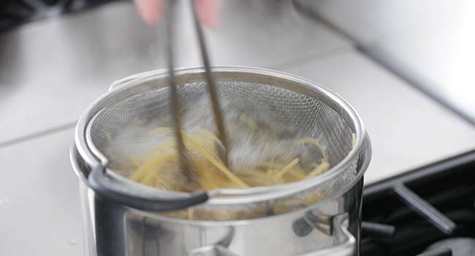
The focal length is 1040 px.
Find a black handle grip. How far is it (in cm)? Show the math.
Pixel: (137, 200)
Endpoints: (89, 184), (206, 200)
Apparent size = sqrt((206 - 89)^2 + (200 - 184)^2) = 118 px
True size ≈ 8.5 cm
Distance = focal length * true size / apparent size = 1040 * 8.5 / 118 = 74.9 cm
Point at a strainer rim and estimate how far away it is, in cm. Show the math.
Pixel: (254, 191)
Endpoints: (81, 118), (366, 149)
Apparent size = sqrt((366 - 81)^2 + (149 - 118)^2) = 287 px
True size ≈ 21.7 cm
Distance = focal length * true size / apparent size = 1040 * 21.7 / 287 = 78.6 cm
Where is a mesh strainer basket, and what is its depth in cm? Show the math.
Pixel: (235, 93)
Endpoints: (75, 140), (367, 140)
Apparent size = 367 - 75 = 292 px
True size ≈ 24.6 cm
Distance = focal length * true size / apparent size = 1040 * 24.6 / 292 = 87.6 cm
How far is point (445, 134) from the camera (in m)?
1.17
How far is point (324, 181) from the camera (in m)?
0.78
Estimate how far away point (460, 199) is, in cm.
107.7
